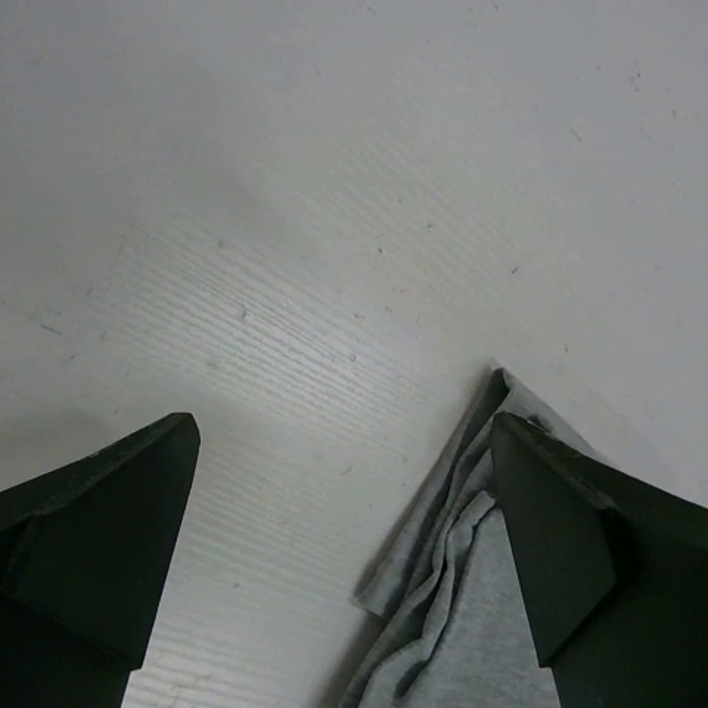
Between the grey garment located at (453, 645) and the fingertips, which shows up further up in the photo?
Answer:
the fingertips
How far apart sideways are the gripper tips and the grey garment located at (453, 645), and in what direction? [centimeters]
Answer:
4.4 cm to the right
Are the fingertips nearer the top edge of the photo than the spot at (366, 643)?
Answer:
yes
